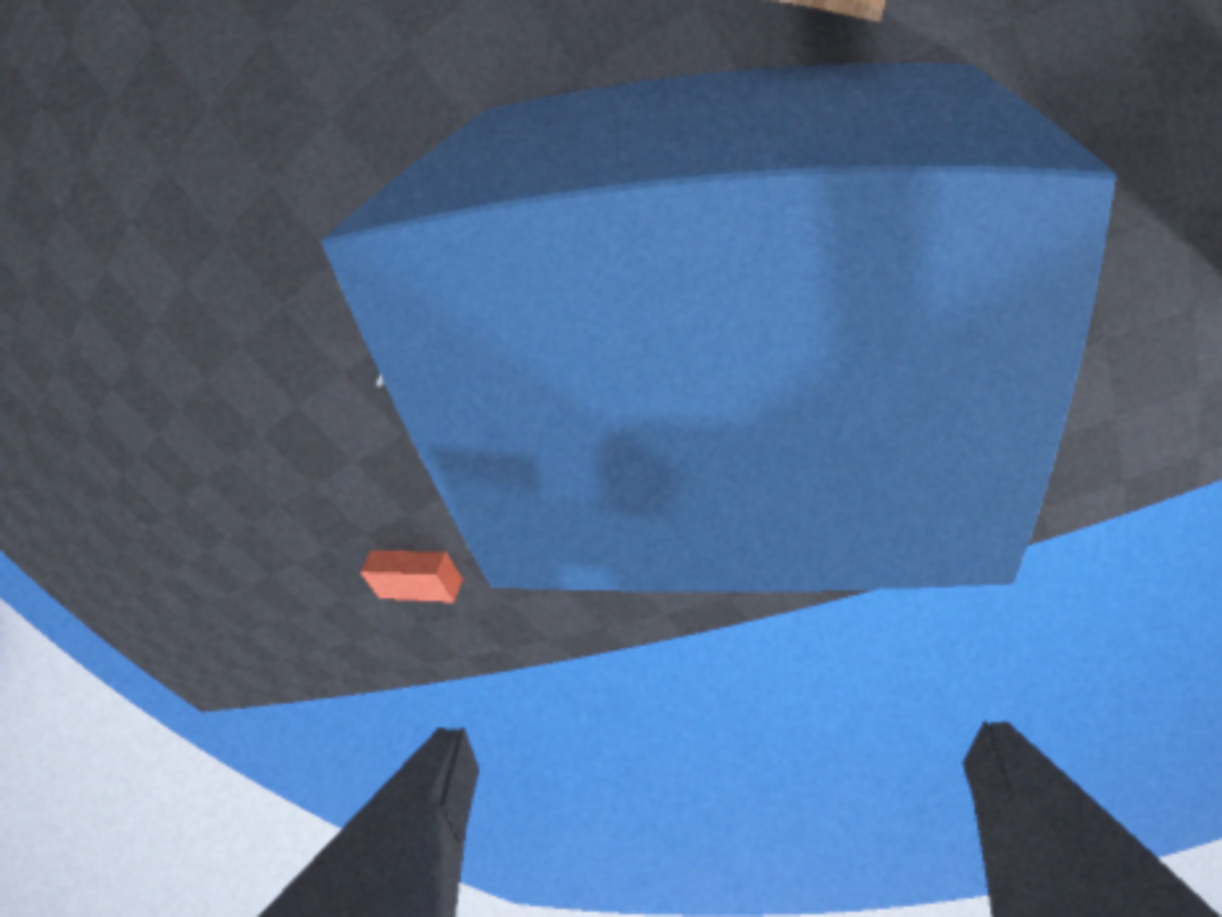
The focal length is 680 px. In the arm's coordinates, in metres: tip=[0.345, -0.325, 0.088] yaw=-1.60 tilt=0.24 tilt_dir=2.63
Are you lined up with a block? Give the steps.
Block: at (412, 575)
Going straight down, the gripper lands at: (744, 556)
Gap right in the image ≈ -0.157 m
Gap up in the image ≈ -0.139 m
Image right, in the arm's axes = (cos(yaw), sin(yaw)) = (cos(-1.60), sin(-1.60)) = (-0.029, -1.000)
Image up, in the arm's axes = (-sin(yaw), cos(yaw)) = (1.000, -0.029)
Move = gap right · image right + gap up · image up = -0.157 · (-0.029, -1.000) + (-0.139) · (1.000, -0.029) = (-0.134, 0.161) m
Goal = tip + move = (0.345, -0.325) + (-0.134, 0.161) = (0.211, -0.164) m
Distance to move = √((-0.134)² + 0.161²) = 0.209 m
Lined up (within 0.02 m)? 0.209 ≥ 0.02, so no
